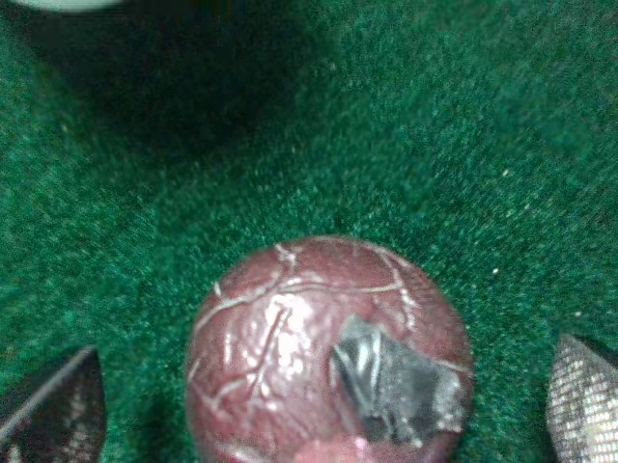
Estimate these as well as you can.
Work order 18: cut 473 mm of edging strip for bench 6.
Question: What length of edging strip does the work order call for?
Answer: It calls for 473 mm of edging strip.

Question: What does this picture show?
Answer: A round, dark maroon object with pale vein-like lines and a grey patch sits on a green, carpet-like surface between two gripper fingertips.

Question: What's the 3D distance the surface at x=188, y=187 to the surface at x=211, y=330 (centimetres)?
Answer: 6

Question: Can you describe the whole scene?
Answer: A shiny maroon round object with pale branching lines and a dark grey patch rests on a fuzzy green surface. Parts of two gripper fingers show at the lower left and lower right edges. At the top left, a dark shape with a pale edge is partly in view.

